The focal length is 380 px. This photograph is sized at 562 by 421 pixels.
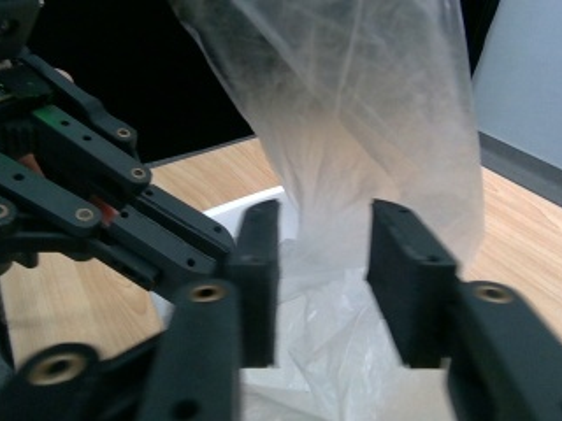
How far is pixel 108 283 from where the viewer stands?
1.208ft

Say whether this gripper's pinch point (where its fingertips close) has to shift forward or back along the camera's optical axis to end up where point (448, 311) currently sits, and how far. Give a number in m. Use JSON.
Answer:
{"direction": "back", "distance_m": 0.039}

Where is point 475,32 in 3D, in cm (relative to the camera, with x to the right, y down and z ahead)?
(82.4, -75.7, 158.3)

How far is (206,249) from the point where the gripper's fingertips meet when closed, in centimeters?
5.0

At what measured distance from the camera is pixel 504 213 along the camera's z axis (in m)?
0.47

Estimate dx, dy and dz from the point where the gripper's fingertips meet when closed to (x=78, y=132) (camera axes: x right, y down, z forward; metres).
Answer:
(-0.087, -0.035, 0.031)

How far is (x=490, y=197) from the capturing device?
49.8 cm

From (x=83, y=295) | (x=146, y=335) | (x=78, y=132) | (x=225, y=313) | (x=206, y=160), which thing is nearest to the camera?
(x=225, y=313)

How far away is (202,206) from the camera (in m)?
0.47

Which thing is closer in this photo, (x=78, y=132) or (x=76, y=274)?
(x=78, y=132)

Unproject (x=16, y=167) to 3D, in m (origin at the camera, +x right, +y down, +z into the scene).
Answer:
(-0.084, -0.014, 0.123)

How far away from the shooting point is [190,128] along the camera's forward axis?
1251 millimetres

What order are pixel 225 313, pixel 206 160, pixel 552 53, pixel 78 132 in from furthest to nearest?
pixel 552 53 → pixel 206 160 → pixel 78 132 → pixel 225 313

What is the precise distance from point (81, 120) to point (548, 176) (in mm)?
1938

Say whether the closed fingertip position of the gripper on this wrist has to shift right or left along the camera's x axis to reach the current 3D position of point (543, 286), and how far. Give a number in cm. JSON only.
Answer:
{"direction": "right", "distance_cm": 25.6}

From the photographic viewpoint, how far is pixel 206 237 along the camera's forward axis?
14.1 cm

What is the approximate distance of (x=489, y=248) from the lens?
16.62 inches

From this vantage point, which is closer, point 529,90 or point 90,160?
point 90,160

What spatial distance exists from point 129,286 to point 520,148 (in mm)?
1862

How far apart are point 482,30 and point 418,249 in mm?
1904

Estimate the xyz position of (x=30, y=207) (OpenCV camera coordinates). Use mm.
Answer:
(-76, -1, 118)

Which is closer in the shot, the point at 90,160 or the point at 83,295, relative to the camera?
the point at 90,160

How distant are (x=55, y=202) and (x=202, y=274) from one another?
1.98 inches

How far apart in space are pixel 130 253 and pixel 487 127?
2002mm

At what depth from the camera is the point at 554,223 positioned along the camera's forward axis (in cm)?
45.9

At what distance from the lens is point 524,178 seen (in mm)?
1660

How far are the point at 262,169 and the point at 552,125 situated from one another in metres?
1.59
